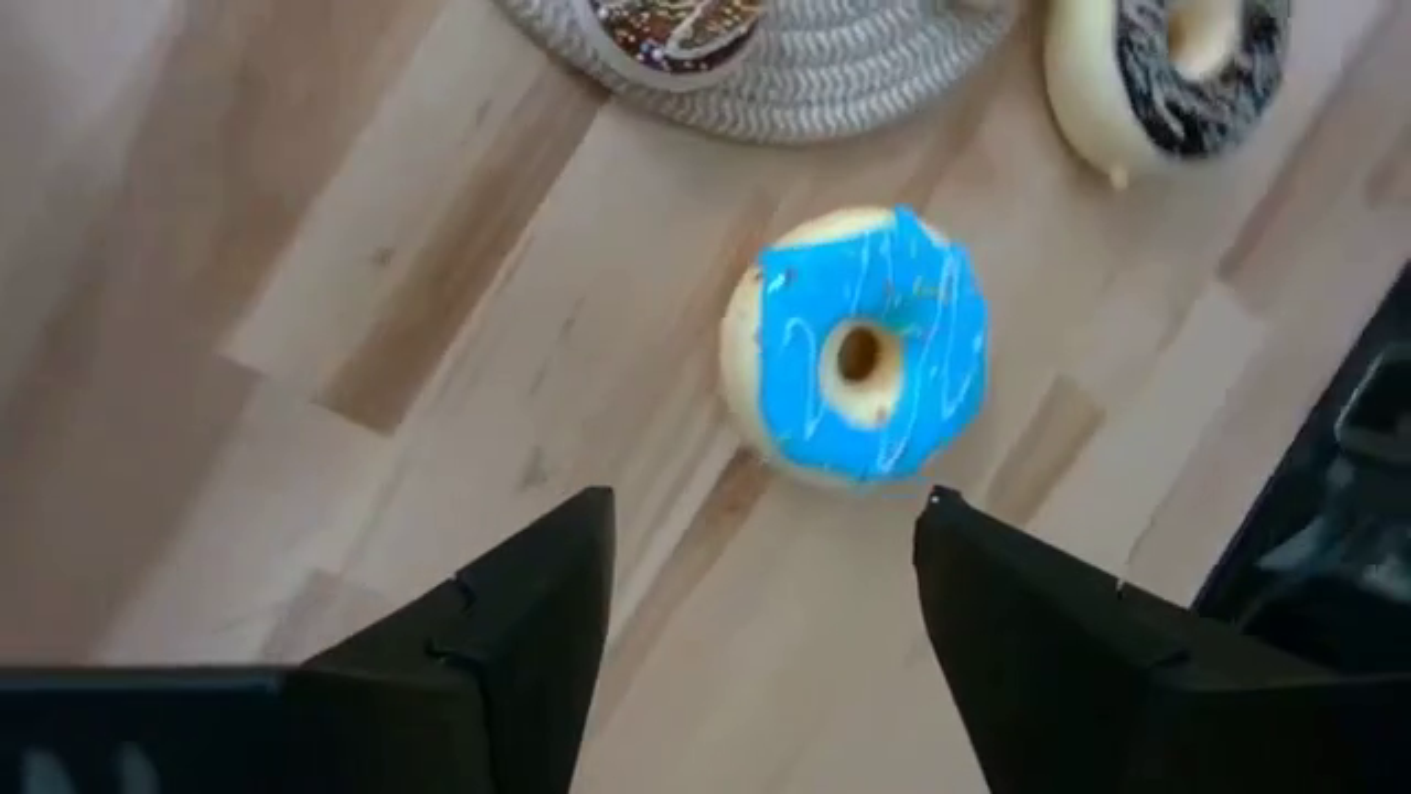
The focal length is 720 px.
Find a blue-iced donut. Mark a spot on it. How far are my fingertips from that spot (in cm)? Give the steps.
Where the fingertips would meet: at (776, 527), depth ≈ 11.0 cm
Blue-iced donut: at (856, 345), depth ≈ 22.3 cm
Forward = object depth − fingertip depth = 22.3 − 11.0 = 11.3 cm
Right of the fingertips ≈ 3.5 cm
Down from the fingertips ≈ -3.7 cm
Straight-line distance = √(forward² + right² + down²) = √(11.3² + 3.5² + (-3.7)²) = 12.4 cm
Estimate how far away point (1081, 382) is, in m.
0.292
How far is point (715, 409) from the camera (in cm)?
23.9
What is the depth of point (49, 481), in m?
0.181
